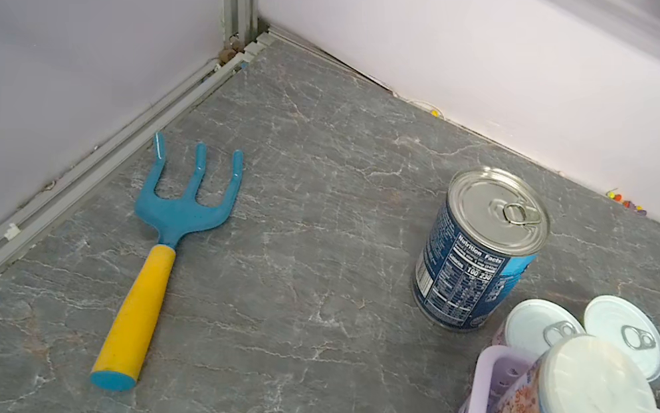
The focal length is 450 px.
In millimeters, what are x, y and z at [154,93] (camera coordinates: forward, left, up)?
(570, 183, 114)

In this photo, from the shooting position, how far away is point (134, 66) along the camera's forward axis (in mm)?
528

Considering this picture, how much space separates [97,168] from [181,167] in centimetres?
6.9

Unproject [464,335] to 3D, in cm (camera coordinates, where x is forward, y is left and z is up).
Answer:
(37.7, -12.0, -10.8)

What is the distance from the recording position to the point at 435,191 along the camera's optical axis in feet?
1.59

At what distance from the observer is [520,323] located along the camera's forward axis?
321mm

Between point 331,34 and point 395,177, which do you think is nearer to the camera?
point 395,177

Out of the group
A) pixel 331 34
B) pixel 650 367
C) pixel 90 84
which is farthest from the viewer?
pixel 331 34

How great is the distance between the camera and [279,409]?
32.5 cm

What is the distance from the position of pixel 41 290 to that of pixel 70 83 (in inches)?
7.24

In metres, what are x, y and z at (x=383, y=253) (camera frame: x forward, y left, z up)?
(0.424, -0.054, -0.042)

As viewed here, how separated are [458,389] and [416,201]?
0.20 metres

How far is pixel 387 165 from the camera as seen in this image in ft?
1.65

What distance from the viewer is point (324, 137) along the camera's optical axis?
516mm

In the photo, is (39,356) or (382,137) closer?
(39,356)

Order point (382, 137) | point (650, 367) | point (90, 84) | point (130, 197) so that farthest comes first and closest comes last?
point (382, 137) > point (90, 84) > point (130, 197) > point (650, 367)

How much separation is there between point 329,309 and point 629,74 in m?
0.42

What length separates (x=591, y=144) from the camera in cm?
53.2

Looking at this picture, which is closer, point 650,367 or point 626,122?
point 650,367

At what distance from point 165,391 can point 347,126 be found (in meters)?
0.32

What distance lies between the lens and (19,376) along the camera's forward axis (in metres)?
0.33

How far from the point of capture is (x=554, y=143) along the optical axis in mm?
554
